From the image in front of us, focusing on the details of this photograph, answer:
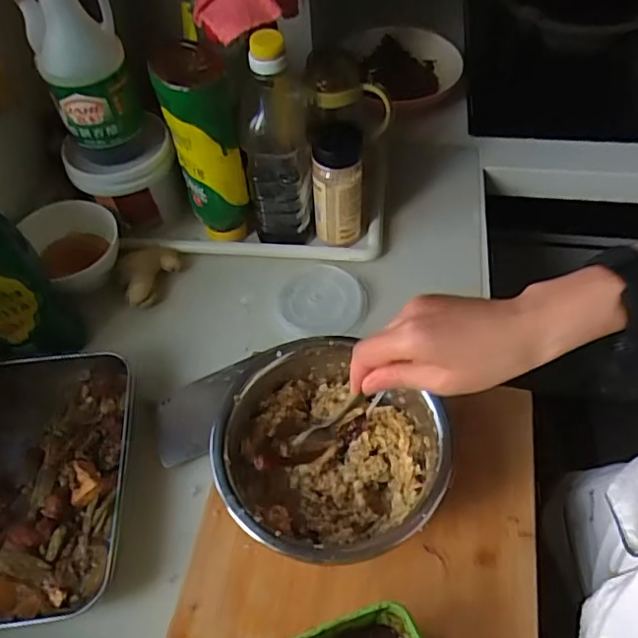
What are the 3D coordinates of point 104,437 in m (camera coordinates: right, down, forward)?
(-0.212, 0.117, 0.578)

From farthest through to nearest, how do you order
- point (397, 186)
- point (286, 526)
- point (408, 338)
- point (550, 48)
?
point (550, 48) > point (397, 186) > point (286, 526) > point (408, 338)

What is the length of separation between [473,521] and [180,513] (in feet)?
0.91

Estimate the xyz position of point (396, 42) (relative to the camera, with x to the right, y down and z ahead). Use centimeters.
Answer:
(12.7, -45.5, 96.4)

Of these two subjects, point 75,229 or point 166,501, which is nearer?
point 166,501

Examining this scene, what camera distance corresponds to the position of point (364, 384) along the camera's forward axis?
40.8 cm

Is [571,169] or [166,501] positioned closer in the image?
[166,501]

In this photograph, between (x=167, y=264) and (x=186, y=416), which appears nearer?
(x=186, y=416)

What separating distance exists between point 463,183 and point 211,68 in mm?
414

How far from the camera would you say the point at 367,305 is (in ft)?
2.32

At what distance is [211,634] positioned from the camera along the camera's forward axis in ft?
1.58

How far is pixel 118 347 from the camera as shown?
0.69 metres

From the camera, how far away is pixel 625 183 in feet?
2.80

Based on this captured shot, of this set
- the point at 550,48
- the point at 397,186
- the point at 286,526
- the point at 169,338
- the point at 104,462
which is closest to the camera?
the point at 286,526

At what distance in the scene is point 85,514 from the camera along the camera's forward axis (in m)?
0.53

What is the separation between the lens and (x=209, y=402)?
24.06 inches

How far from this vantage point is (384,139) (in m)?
0.79

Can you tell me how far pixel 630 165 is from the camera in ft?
2.79

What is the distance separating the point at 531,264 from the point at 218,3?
69.3cm

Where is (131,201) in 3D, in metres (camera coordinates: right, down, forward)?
(-0.228, -0.143, 0.712)

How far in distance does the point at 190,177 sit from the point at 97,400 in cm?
26.7

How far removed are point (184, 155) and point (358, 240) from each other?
24.0 centimetres

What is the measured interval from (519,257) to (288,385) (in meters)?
0.64
